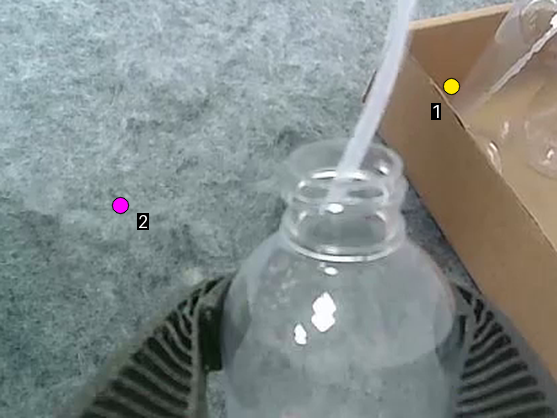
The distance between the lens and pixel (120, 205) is 9.4 inches.
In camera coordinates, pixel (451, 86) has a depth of 11.9 inches.
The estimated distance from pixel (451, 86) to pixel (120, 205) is 6.8 inches.
